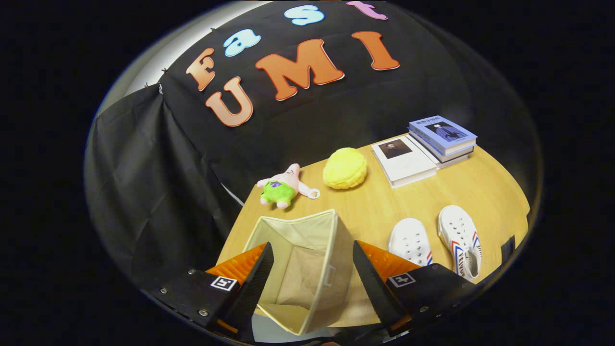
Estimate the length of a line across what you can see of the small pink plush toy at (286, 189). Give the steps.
True size ≈ 18.5 cm
Edge pixels: (260, 203), (302, 182)
Size in the image = √((302 − 260)² + (203 − 182)²) = 47 px
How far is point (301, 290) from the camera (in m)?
0.27
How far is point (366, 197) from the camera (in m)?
0.45
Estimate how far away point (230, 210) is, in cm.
103.3
